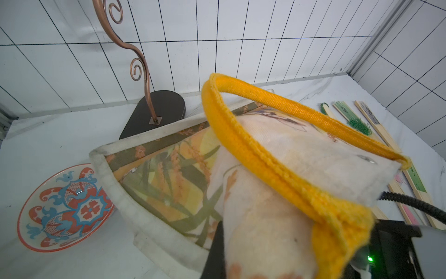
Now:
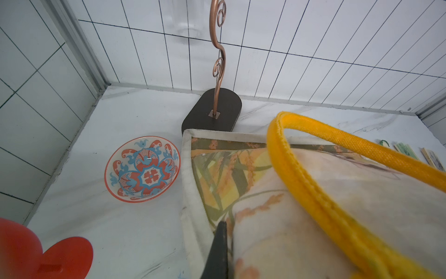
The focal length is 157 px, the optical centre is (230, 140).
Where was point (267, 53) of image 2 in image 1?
[197, 43]
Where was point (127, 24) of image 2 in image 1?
[11, 41]
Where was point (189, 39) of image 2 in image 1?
[101, 44]
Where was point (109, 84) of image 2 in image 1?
[16, 117]
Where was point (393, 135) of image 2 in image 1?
[331, 96]
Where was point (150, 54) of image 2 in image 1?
[57, 70]
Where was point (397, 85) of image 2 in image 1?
[325, 51]
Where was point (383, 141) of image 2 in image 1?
[323, 104]
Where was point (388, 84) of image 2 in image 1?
[317, 50]
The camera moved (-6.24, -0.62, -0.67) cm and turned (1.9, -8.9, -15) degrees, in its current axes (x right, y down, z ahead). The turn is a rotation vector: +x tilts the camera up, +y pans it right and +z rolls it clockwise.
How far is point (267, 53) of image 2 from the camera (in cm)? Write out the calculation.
In image 1: (197, 43)
Lens distortion: small, but non-square pixels can throw off triangulation
Depth ≈ 42.0 cm
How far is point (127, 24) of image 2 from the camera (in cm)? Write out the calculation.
In image 1: (11, 41)
Lens distortion: small, but non-square pixels can throw off triangulation
Depth ≈ 35.2 cm
